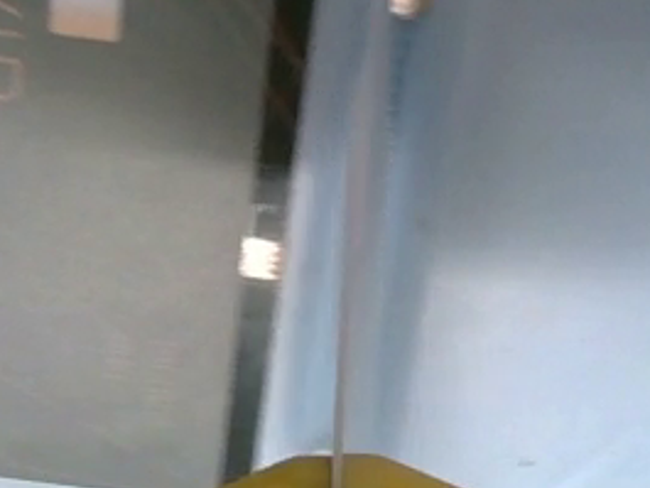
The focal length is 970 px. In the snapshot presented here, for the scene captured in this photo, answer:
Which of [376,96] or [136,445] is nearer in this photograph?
[376,96]

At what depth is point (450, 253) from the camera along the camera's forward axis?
131mm

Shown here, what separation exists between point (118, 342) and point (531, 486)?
6.4cm

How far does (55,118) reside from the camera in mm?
120

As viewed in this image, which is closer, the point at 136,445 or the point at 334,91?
the point at 334,91

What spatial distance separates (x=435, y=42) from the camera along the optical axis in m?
0.118

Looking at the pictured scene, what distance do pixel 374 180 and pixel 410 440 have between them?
0.041 meters

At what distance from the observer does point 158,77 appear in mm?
117

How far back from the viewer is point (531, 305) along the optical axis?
0.134 meters

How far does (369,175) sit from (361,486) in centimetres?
5.0

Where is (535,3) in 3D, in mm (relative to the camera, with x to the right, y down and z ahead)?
(26, -29, 116)

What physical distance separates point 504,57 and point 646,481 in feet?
0.226

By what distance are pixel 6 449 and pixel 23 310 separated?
0.080 ft

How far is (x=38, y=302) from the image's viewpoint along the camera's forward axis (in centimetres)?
13.2

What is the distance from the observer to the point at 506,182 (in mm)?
126

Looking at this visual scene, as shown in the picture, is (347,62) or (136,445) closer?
(347,62)

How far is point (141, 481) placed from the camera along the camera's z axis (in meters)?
0.145

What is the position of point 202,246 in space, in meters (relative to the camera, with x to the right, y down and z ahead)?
(-0.016, 0.000, 0.127)

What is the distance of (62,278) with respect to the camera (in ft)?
0.427

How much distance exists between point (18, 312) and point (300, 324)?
3.8 centimetres

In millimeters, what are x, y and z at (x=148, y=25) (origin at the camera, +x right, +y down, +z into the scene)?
(-21, -26, 114)
